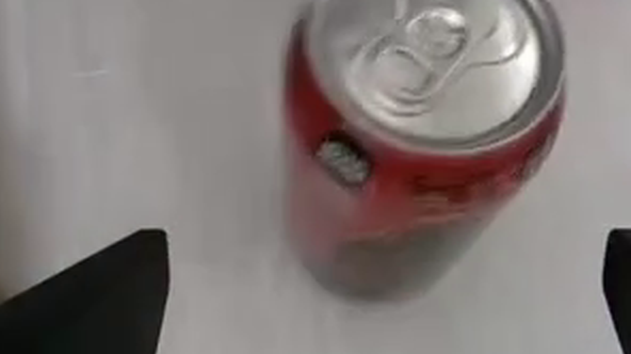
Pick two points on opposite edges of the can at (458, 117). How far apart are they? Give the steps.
Physical size ≈ 5.7 cm
Edge pixels: (286, 117), (559, 117)
Apparent size = 559 - 286 = 273 px
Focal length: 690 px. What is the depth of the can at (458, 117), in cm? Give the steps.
Distance from the camera = focal length * physical size / apparent size = 690 * 5.7 / 273 = 14.4 cm
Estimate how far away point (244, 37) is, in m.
0.282
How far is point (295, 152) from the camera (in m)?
0.163
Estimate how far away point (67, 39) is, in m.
0.278
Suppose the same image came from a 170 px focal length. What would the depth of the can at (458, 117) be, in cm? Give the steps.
Distance from the camera = focal length * physical size / apparent size = 170 * 5.7 / 273 = 3.5 cm
